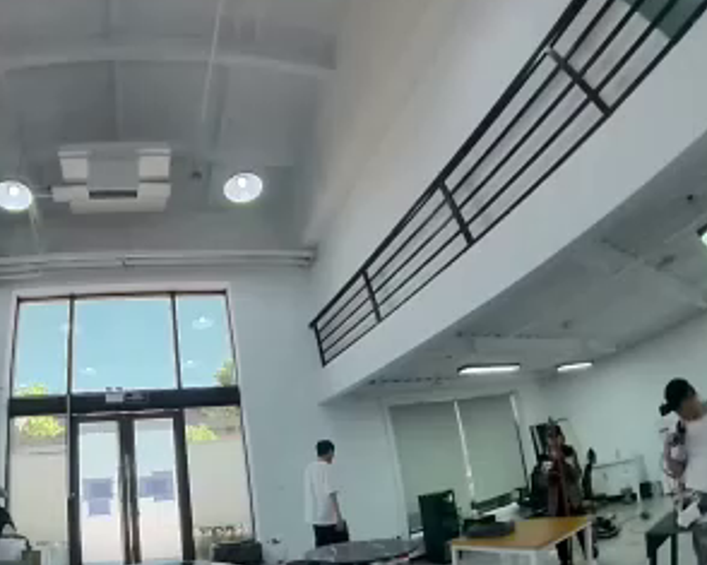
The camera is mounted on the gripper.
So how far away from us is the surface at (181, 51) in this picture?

151.1 inches

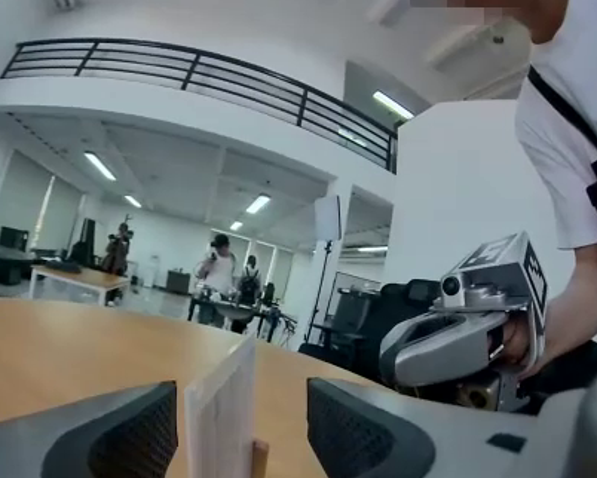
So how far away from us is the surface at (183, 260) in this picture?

199.0 inches

